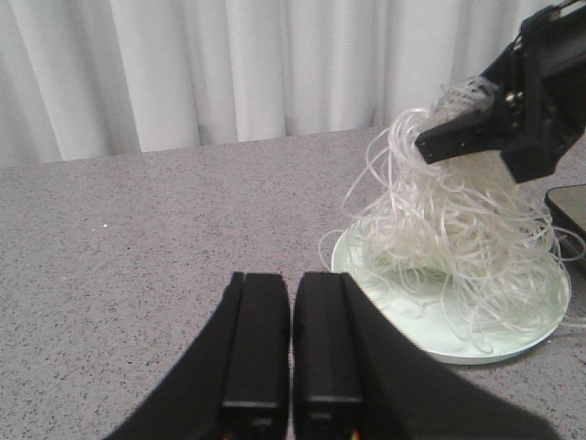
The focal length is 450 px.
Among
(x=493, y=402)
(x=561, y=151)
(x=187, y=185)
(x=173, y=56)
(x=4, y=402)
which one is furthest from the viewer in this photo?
(x=173, y=56)

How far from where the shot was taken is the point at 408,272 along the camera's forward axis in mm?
380

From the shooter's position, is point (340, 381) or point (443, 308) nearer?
point (340, 381)

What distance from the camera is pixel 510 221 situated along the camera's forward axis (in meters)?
0.328

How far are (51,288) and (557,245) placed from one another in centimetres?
44.8

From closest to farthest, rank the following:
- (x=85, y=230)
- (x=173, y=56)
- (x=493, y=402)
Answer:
(x=493, y=402)
(x=85, y=230)
(x=173, y=56)

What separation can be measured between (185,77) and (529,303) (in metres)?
0.492

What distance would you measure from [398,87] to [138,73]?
1.217 ft

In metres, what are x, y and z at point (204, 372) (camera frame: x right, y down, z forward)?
(-0.015, 0.028, 0.074)

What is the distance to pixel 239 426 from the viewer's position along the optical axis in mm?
72

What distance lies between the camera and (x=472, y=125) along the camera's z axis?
27.6 cm

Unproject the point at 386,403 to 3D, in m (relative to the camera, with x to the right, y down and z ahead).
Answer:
(0.014, 0.030, 0.066)

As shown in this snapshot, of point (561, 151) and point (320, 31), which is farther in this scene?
point (320, 31)

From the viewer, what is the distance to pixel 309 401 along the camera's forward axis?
7.5cm

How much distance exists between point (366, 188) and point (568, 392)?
0.936 ft

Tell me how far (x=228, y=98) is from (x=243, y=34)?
4.03 inches

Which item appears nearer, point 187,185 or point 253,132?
point 187,185

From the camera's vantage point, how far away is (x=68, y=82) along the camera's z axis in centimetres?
58.4

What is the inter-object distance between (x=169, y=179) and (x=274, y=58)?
0.217 meters

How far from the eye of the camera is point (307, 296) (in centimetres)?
10.3

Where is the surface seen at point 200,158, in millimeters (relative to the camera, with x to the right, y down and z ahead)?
(-127, -57, 615)

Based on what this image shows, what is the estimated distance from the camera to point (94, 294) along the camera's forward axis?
0.399 meters

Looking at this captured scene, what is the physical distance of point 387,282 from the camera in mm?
383
